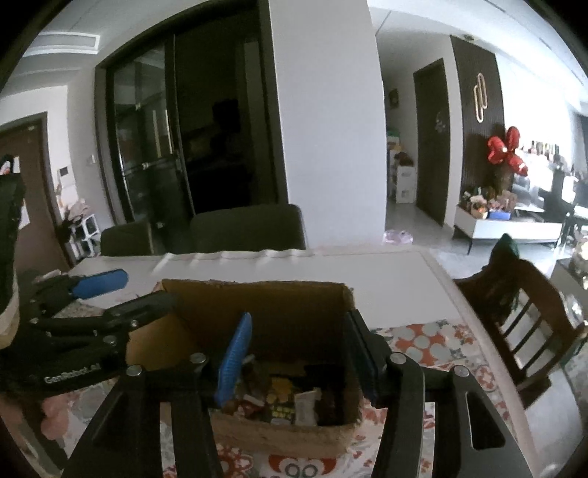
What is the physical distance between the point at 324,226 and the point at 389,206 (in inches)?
85.09

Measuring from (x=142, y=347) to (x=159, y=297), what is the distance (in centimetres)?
13.7

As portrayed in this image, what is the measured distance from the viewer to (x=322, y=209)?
1.348m

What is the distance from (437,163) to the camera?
7.589ft

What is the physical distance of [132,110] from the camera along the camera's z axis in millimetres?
1143

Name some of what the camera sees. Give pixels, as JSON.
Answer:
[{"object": "wooden chair", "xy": [521, 316]}]

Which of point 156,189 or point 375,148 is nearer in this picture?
point 375,148

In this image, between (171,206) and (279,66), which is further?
(171,206)

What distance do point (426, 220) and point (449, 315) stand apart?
2.739 m

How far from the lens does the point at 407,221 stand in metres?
2.620

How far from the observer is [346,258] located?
0.556 meters

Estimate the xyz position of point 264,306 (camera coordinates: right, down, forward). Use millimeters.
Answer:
(-37, 60, 247)

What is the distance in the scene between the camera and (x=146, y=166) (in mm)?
1372

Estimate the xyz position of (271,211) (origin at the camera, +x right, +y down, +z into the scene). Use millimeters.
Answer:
(-76, -122, 650)

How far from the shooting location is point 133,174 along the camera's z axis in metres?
1.407

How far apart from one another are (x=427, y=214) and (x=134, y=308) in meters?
3.341

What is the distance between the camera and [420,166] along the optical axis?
2785 millimetres
